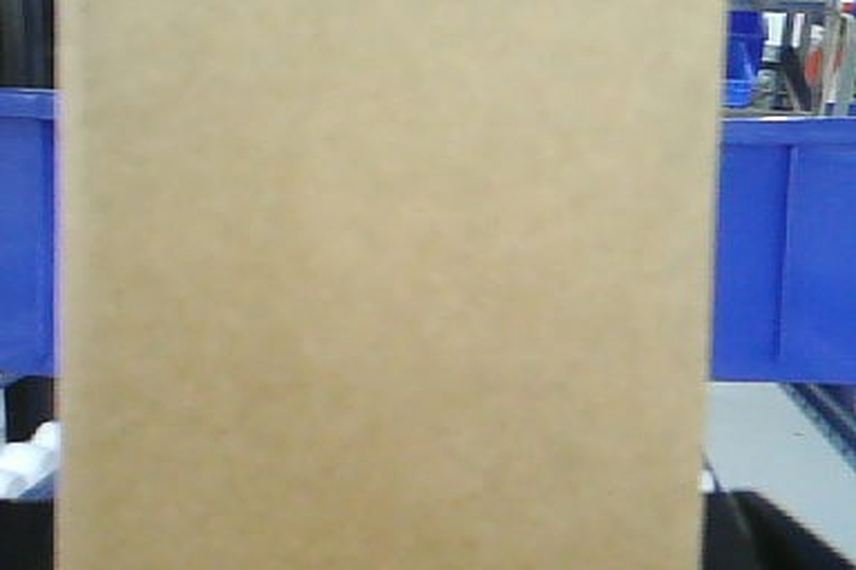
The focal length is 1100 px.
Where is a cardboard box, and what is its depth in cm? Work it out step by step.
Position in the image: (381, 280)
Edge pixels: (63, 301), (709, 301)
Span in pixels = 709 − 63 = 646 px
Real span ≈ 4.6 cm
Depth = focal length × real span ÷ span in pixels = 1100 × 4.6 ÷ 646 = 7.8 cm
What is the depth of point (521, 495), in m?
0.080
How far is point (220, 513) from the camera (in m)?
0.081
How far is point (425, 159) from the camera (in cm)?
7.8
